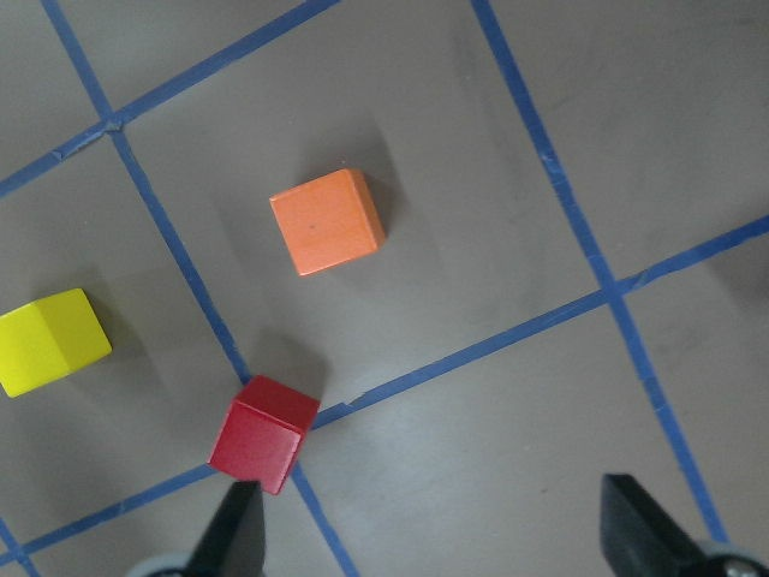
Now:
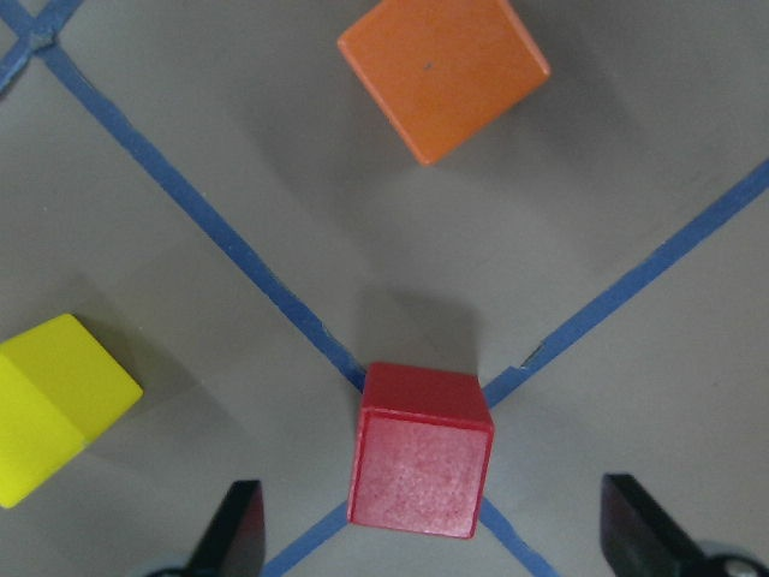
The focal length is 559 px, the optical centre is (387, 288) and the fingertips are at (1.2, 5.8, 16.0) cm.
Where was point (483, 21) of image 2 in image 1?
[346, 212]
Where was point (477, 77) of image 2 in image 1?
[336, 239]
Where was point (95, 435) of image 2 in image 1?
[75, 369]
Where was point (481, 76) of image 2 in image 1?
[338, 239]
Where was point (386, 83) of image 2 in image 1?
[289, 228]
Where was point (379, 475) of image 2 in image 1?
[233, 442]
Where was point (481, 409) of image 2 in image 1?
[304, 420]
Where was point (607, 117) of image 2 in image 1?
[432, 270]
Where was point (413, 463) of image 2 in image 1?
[255, 441]
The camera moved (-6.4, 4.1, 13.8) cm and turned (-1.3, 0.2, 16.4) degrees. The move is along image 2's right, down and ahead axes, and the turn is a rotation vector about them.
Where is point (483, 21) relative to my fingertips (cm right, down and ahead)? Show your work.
Same point in image 1: (346, 212)
Lens distortion: small
Corrected for the turn = (346, 212) rotated by (1.3, -0.2, -16.4) degrees = (322, 214)
Disparity in y = 214 − 21 = 193 px
Pixels from centre = 214 − 288 = -74 px
Depth = (focal length × move down − pixels from centre × move ahead) / disparity = (559 × 4.1 − (-74) × 13.8) / 193 = (2291.9 − (-1021.2)) / 193 = 3313.1 / 193 = 17.2 cm
Right of the camera = (x − centre x) × depth / focal length = (483 − 387) × 17.2 / 559 = 3.0 cm
Down from the camera = (y − centre y) × depth / focal length = (21 − 288) × 17.2 / 559 = -8.2 cm
From the fingertips = (right, down, depth) − fingertips = (3.0, -8.2, 17.2) − (1.2, 5.8, 16.0) = (1.8, -14.0, 1.2) cm
Would closing now pinch that exact spot? no
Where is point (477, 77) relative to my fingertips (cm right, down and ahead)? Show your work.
Same point in image 1: (336, 239)
Lens distortion: small
Corrected for the turn = (336, 239) rotated by (1.3, -0.2, -16.4) degrees = (320, 243)
Disparity in y = 243 − 77 = 166 px
Pixels from centre = 243 − 288 = -45 px
Depth = (focal length × move down − pixels from centre × move ahead) / disparity = (559 × 4.1 − (-45) × 13.8) / 166 = (2291.9 − (-621)) / 166 = 2912.9 / 166 = 17.5 cm
Right of the camera = (x − centre x) × depth / focal length = (477 − 387) × 17.5 / 559 = 2.8 cm
Down from the camera = (y − centre y) × depth / focal length = (77 − 288) × 17.5 / 559 = -6.6 cm
From the fingertips = (right, down, depth) − fingertips = (2.8, -6.6, 17.5) − (1.2, 5.8, 16.0) = (1.6, -12.4, 1.5) cm
Would closing now pinch that exact spot? no
